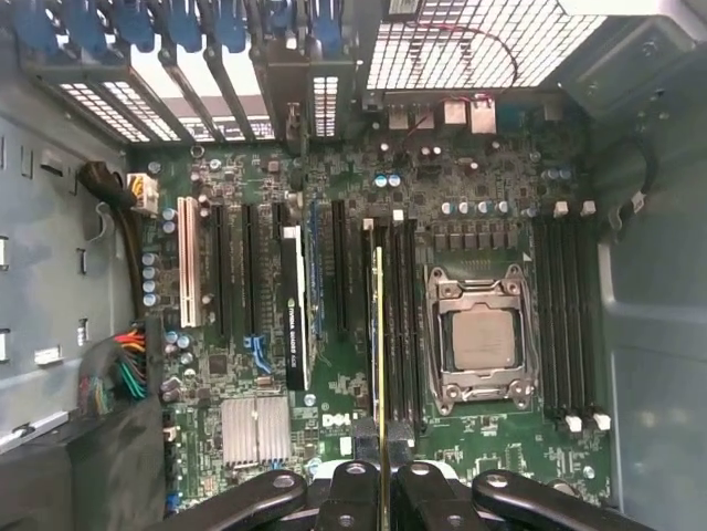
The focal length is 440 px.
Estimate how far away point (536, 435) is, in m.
0.308
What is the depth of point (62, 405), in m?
0.213
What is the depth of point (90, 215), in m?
0.249
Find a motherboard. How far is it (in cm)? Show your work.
Location: (418, 259)
Edges: (166, 341), (592, 303)
Apparent size = sqrt((592 - 166)**2 + (341 - 303)**2) = 428 px
Actual size ~ 29.8 cm
Distance from the camera = focal length * actual size / apparent size = 440 * 29.8 / 428 = 30.6 cm
